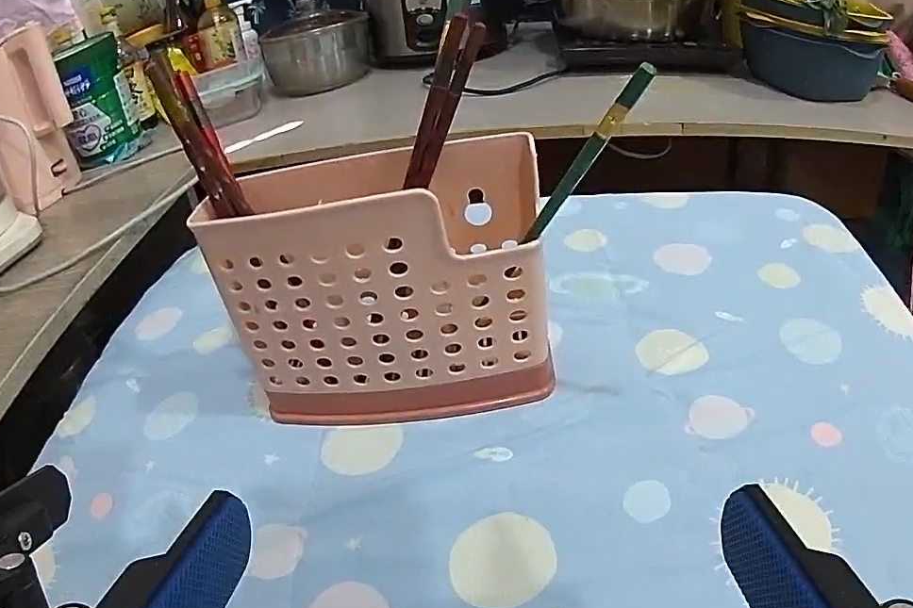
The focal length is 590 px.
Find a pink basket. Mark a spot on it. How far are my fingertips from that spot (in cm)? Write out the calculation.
Where the fingertips would meet: pixel (491, 495), depth ≈ 12.9 cm
Pink basket: pixel (375, 303), depth ≈ 30.1 cm
Forward = object depth − fingertip depth = 30.1 − 12.9 = 17.2 cm
Right of the fingertips ≈ -5.9 cm
Down from the fingertips ≈ -5.3 cm
Straight-line distance = √(forward² + right² + down²) = √(17.2² + (-5.9)² + (-5.3)²) = 18.9 cm
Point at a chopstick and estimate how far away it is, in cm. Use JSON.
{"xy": [642, 77], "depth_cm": 21.0}
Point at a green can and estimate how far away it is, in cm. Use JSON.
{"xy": [103, 133], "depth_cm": 71.5}
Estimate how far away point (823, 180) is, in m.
0.75
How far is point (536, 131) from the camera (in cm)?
62.7
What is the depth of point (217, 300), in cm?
48.1
